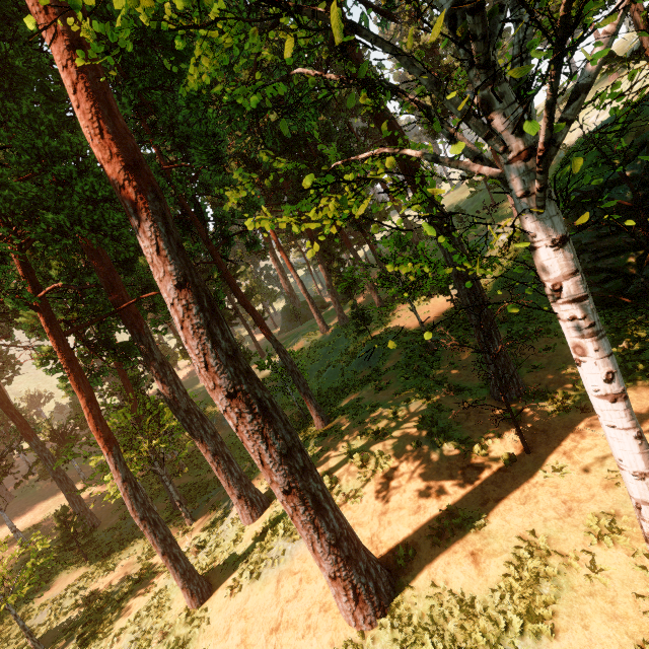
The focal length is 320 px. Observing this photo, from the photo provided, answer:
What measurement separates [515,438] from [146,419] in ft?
58.8

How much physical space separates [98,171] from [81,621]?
18152 mm

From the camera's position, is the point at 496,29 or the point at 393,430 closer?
the point at 496,29

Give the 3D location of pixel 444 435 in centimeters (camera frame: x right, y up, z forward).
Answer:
(459, -425, 1241)

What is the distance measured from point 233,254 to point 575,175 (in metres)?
63.5

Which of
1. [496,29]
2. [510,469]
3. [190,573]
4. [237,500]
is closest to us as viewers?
[496,29]

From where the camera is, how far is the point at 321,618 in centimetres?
842

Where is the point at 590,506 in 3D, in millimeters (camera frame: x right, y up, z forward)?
(6383, -4365, 7781)

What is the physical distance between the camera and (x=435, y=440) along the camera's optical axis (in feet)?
40.0

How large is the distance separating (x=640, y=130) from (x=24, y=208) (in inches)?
1004

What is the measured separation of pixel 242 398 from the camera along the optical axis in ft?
22.6

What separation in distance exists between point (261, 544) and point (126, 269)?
1476 centimetres

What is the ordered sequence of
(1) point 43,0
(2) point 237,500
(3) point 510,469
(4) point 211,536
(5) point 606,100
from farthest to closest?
(5) point 606,100 > (4) point 211,536 > (2) point 237,500 > (3) point 510,469 > (1) point 43,0

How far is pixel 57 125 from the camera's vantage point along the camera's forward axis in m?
8.94

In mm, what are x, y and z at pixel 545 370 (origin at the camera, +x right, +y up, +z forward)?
(9224, -1930, 13570)

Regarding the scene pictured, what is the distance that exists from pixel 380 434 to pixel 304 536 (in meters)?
7.16

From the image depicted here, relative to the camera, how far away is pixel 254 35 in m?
4.37

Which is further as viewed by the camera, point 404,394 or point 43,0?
point 404,394

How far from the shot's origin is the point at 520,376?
14055mm

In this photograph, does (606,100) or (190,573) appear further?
(606,100)

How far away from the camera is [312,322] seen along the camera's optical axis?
4669 cm

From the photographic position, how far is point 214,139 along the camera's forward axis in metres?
16.5

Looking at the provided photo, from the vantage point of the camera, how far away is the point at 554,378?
12984mm
